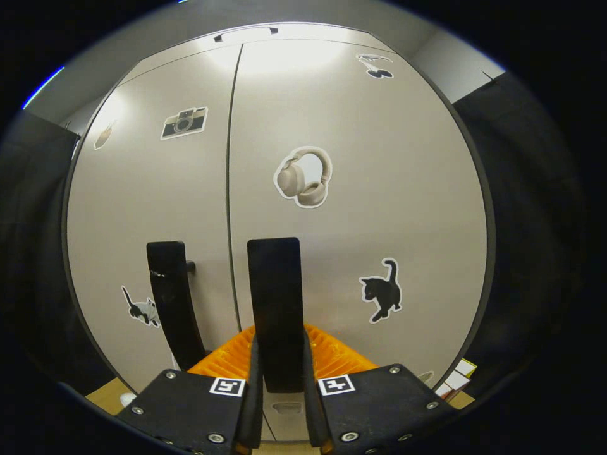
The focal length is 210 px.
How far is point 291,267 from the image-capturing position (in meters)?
0.110

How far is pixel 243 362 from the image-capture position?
0.084 metres

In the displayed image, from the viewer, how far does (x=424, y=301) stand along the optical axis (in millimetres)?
148

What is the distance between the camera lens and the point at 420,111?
0.164 m

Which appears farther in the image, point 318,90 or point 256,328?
point 318,90

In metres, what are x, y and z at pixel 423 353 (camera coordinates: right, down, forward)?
(0.135, 0.148, 0.144)

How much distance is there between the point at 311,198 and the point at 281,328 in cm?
10.5

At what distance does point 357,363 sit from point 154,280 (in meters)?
0.132

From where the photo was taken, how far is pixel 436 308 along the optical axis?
14.8cm

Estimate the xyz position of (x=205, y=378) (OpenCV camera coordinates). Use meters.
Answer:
(-0.040, 0.076, 0.057)

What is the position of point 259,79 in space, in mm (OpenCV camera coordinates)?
(-40, -183, 159)

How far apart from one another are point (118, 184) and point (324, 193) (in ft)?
0.683

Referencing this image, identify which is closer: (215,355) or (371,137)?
(215,355)

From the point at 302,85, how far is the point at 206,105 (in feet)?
0.333

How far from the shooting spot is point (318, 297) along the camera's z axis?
14.5 centimetres

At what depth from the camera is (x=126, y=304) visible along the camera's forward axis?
0.130 meters

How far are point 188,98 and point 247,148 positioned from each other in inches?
4.64

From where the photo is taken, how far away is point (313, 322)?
14.3 centimetres

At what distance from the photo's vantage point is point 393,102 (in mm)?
163

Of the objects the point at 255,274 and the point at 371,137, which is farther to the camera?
the point at 371,137
